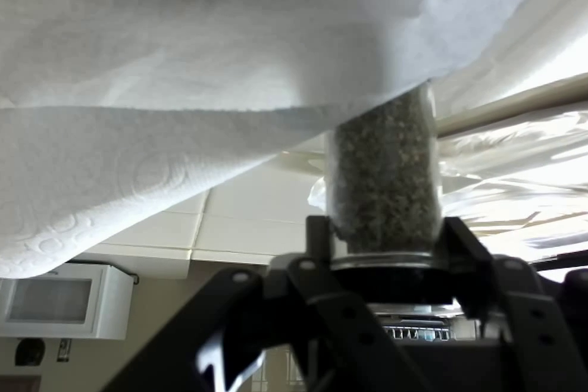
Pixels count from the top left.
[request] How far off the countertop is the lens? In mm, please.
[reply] About 104 mm.
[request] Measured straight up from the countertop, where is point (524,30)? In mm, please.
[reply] About 0 mm.
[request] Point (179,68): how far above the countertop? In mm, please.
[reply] About 0 mm.
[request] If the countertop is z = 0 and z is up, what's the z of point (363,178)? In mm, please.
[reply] About 52 mm.
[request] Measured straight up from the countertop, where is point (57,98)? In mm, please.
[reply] About 16 mm.
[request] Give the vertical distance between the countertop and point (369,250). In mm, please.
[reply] About 75 mm.
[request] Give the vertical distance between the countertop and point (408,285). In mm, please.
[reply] About 86 mm.
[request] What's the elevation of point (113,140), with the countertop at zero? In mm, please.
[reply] About 39 mm.
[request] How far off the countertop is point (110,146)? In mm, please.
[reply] About 40 mm.
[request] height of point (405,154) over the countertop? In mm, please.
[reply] About 44 mm.
